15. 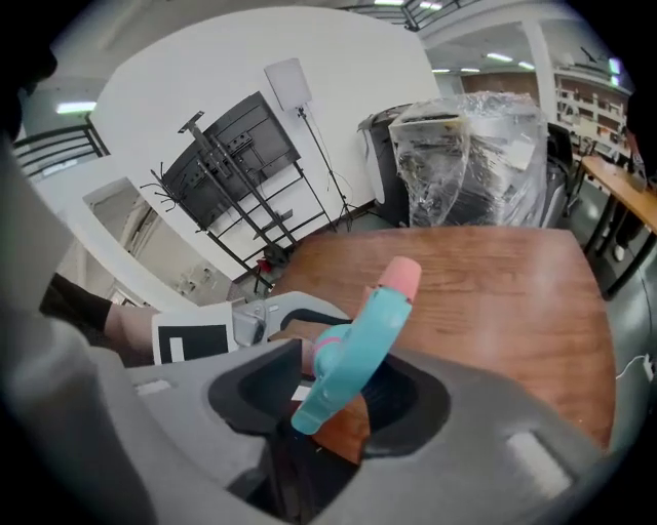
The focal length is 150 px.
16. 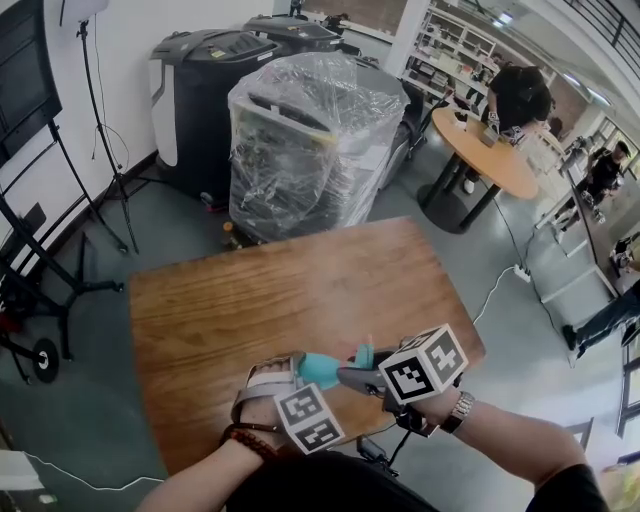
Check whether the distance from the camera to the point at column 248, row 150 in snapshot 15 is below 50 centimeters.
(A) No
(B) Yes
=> (A)
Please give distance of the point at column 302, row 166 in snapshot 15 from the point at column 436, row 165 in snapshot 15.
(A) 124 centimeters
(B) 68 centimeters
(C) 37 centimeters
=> (A)
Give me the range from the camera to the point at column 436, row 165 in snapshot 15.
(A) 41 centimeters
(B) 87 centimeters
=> (A)
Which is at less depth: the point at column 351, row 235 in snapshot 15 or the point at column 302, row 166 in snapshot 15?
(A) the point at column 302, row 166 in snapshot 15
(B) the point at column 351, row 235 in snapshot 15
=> (B)
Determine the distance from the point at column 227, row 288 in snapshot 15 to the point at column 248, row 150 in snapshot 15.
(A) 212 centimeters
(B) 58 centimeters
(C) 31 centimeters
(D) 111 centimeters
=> (A)
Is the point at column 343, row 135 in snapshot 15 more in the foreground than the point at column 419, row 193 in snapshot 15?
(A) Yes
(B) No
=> (B)
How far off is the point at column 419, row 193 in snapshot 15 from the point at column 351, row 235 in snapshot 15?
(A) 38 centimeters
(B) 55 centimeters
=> (A)
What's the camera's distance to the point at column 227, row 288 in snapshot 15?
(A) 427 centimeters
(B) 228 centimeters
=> (B)
